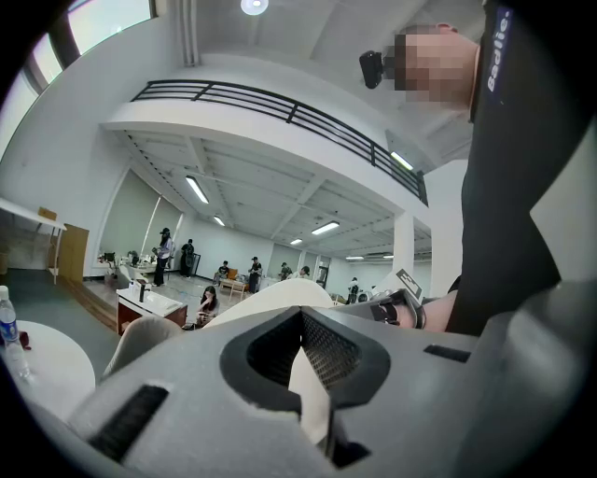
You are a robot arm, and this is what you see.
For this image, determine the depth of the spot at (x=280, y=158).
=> about 1.512 meters
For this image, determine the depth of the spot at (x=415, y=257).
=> about 4.099 meters
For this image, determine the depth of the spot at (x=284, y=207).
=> about 3.498 meters
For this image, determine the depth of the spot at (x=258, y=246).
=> about 5.108 meters
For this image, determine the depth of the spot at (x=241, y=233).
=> about 5.069 meters
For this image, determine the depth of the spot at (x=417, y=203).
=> about 2.130 meters
